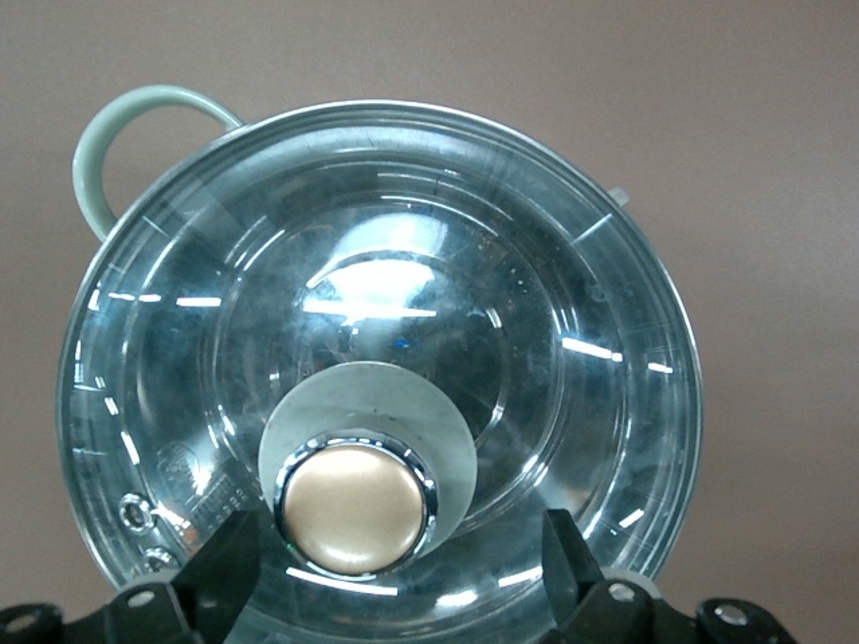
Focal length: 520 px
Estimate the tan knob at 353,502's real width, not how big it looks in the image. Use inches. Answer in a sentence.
The breadth of the tan knob at 353,502 is about 1.5 in.
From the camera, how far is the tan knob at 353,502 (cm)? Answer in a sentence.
The camera is separated from the tan knob at 353,502 by 14.1 cm.
